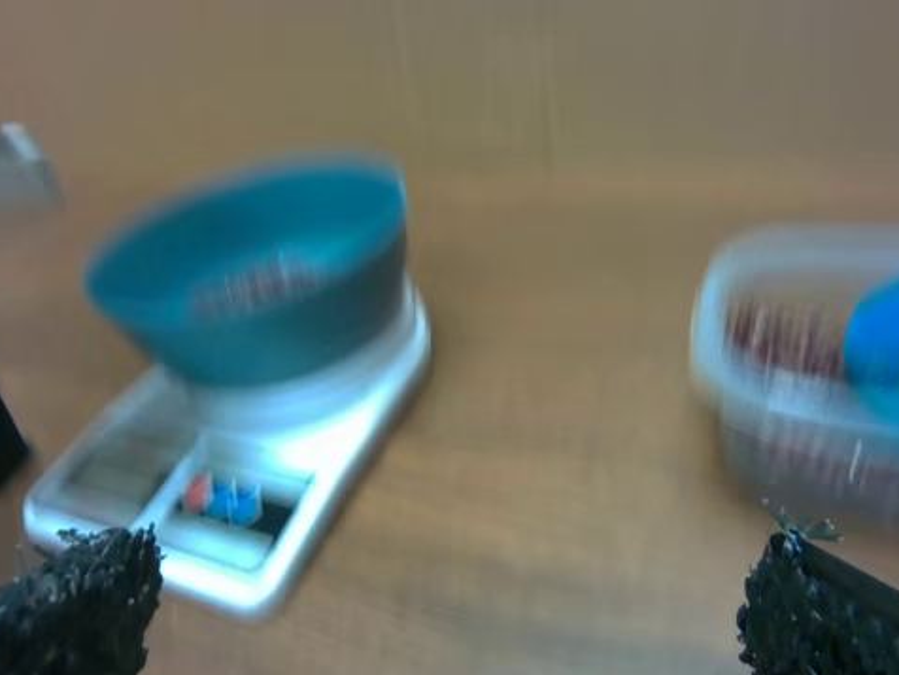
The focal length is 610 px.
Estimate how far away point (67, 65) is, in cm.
74.7
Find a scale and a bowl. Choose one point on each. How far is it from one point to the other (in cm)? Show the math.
Scale: at (229, 466), depth ≈ 29.7 cm
Bowl: at (237, 331), depth ≈ 25.9 cm
Gap in the image plane ≈ 6.7 cm
Depth gap = 29.7 - 25.9 = 3.8 cm
Distance = √(gap in the image plane² + depth gap²) = √(6.7² + 3.8²) = 7.7 cm
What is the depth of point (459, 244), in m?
0.506
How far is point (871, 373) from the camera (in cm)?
25.9
